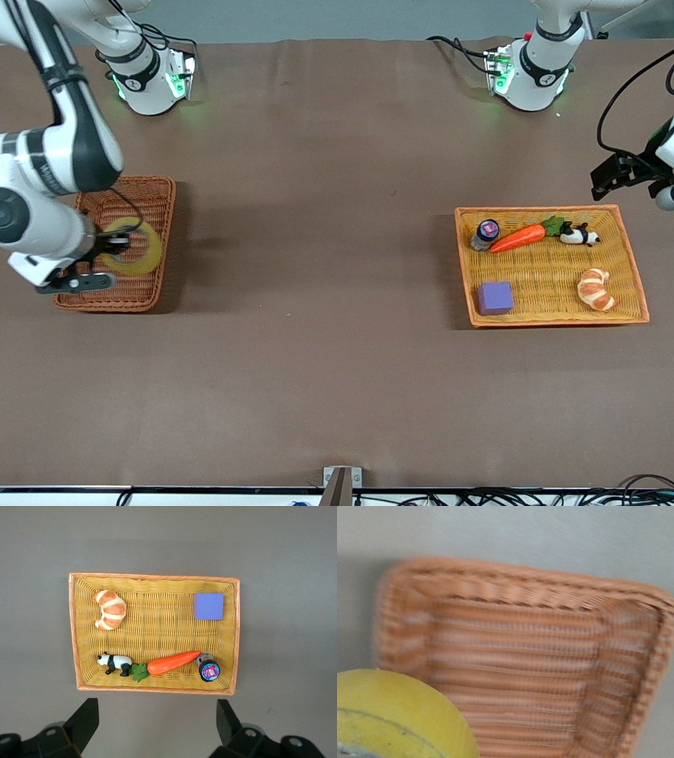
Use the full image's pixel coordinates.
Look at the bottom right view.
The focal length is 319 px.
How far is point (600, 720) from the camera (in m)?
0.324
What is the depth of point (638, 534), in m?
0.288
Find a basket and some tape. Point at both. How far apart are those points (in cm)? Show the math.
Basket: at (547, 683), depth: about 33.0 cm
Tape: at (392, 724), depth: about 10.2 cm
Gap across the image: about 9.6 cm
Depth gap = 33.0 - 10.2 = 22.8 cm
Distance = sqrt(gap across the image^2 + depth gap^2) = sqrt(9.6^2 + 22.8^2) = 24.7 cm
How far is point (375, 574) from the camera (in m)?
0.277
